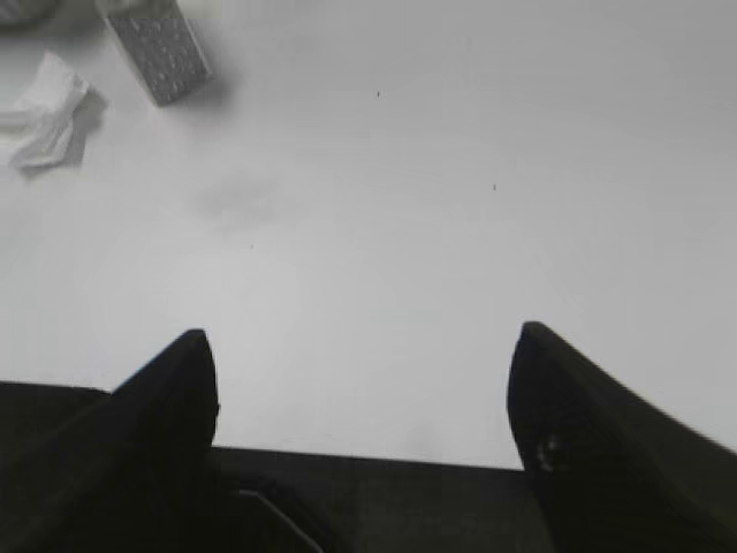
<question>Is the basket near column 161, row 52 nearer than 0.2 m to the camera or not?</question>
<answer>nope</answer>
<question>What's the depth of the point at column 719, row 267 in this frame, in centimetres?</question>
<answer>It's about 31.2 cm away.</answer>
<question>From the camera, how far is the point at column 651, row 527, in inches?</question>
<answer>Roughly 2.6 in from the viewpoint.</answer>
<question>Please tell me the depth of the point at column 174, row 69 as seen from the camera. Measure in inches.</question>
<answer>13.0 in.</answer>
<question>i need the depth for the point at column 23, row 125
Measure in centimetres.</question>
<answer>I'd estimate 32.9 cm.</answer>
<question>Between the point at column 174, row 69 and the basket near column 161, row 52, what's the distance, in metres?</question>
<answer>Straight line: 0.017 m.</answer>
